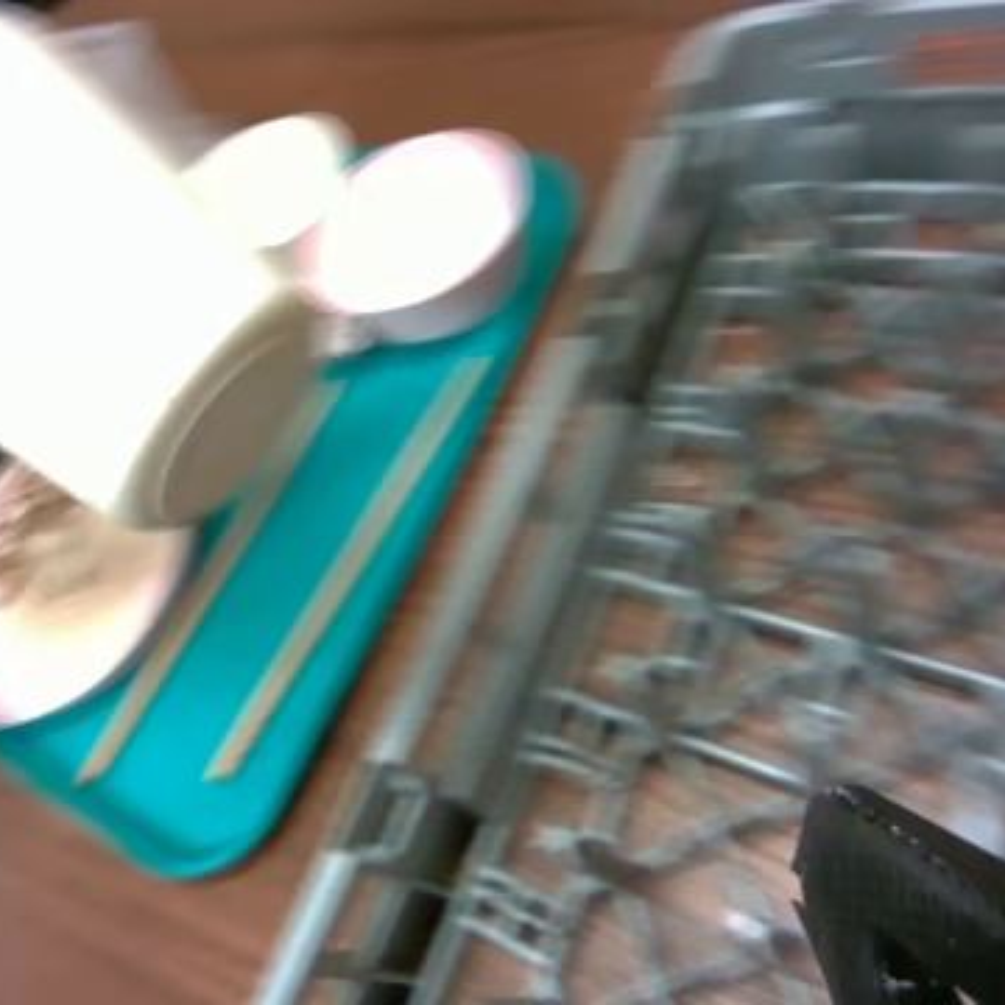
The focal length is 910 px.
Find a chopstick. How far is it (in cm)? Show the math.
Position in the image: (428, 434)
Edges: (214, 781), (476, 358)
Apparent span = √((476 - 214)² + (781 - 358)²) = 498 px
Physical span ≈ 24.2 cm
Depth = focal length × physical span / apparent span = 910 × 24.2 / 498 = 44.2 cm
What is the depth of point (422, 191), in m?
0.476
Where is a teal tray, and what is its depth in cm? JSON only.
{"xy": [188, 824], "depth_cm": 41.4}
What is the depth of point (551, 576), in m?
0.329
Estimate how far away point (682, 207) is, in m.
0.371
